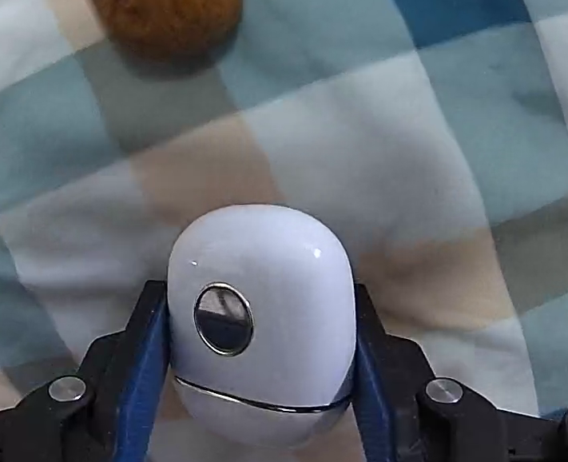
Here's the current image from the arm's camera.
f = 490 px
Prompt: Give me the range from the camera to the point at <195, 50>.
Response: 10.5 centimetres

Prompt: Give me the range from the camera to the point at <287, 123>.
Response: 11.1 centimetres

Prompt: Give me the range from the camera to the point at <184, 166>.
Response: 11.4 centimetres

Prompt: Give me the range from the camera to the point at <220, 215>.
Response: 10.6 centimetres

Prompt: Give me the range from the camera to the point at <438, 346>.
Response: 12.6 centimetres

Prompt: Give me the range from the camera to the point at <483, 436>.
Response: 7.0 centimetres

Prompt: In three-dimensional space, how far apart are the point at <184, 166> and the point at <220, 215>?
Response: 1.8 centimetres

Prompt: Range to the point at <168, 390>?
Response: 13.2 centimetres

